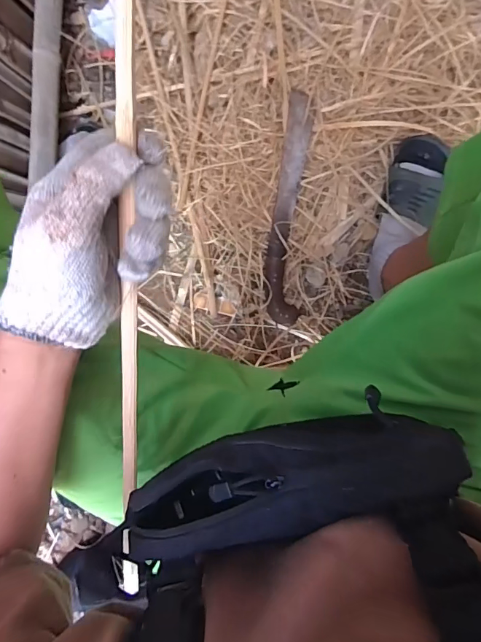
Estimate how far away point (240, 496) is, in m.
0.262
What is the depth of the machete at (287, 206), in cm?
75.5
